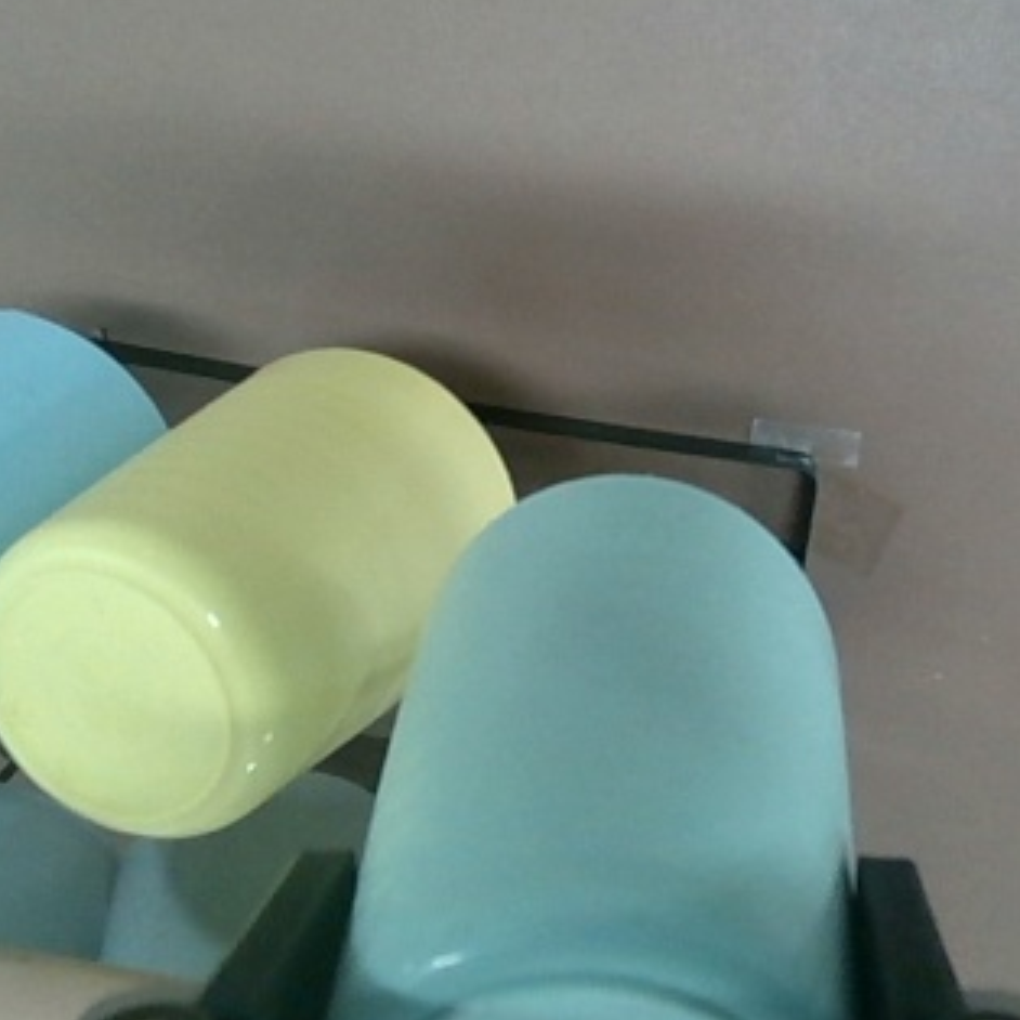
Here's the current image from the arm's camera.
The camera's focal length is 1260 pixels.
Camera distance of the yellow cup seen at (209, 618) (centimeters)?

19.3 cm

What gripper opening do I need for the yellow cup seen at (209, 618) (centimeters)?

6.2 cm

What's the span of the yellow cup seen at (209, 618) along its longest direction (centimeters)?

10.2 cm

